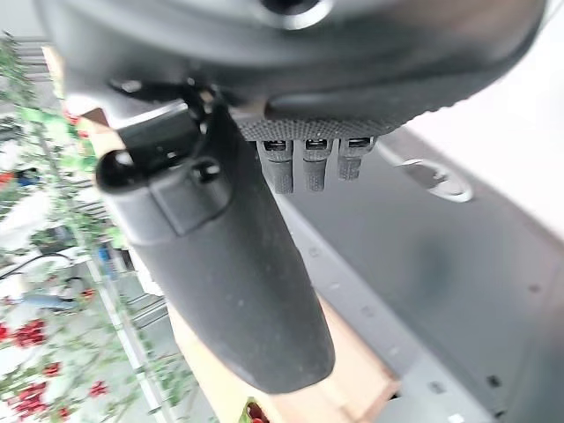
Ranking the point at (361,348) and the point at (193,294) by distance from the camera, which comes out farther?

The point at (361,348).

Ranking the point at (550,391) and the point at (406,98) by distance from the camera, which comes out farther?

The point at (550,391).

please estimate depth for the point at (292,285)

Approximately 76 millimetres.

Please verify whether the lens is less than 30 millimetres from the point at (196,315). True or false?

False.

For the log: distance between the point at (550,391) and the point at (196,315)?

Approximately 424 millimetres.

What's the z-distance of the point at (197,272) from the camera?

Approximately 61 millimetres.

